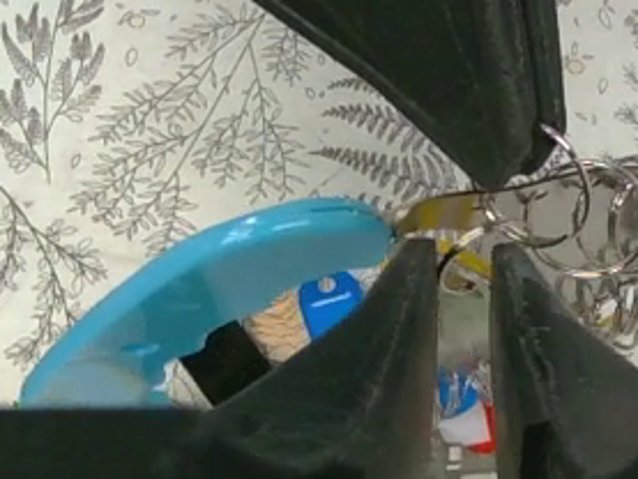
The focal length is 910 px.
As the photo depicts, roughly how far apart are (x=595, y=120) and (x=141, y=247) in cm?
18.2

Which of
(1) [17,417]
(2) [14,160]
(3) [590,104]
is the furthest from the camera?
(3) [590,104]

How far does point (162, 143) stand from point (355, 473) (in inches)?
11.28

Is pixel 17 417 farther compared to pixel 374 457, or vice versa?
pixel 374 457

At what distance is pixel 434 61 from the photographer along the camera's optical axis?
0.139m

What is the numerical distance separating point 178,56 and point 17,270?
0.320 feet

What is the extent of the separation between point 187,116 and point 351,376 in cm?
26.2

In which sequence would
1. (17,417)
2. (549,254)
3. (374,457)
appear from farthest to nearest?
(549,254)
(374,457)
(17,417)

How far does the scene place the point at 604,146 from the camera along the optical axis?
352 millimetres

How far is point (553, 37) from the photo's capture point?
13.7 cm

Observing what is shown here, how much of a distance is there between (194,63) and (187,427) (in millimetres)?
324

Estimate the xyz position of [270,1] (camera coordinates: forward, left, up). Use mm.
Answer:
(152, 8, 40)

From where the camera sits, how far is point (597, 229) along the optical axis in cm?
15.6

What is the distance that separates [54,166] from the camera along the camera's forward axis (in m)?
0.329

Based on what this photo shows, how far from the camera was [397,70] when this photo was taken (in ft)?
0.472

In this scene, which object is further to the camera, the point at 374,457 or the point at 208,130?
the point at 208,130

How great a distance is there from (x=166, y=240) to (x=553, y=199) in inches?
7.68

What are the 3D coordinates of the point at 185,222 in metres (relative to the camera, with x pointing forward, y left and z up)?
(0.325, 0.045, 0.007)

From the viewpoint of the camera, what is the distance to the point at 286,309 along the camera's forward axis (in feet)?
1.036

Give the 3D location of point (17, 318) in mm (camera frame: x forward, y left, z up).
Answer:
(308, 94, -24)

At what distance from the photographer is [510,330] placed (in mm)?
105

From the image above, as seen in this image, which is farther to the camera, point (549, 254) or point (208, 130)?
point (208, 130)

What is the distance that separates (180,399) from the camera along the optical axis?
0.302m
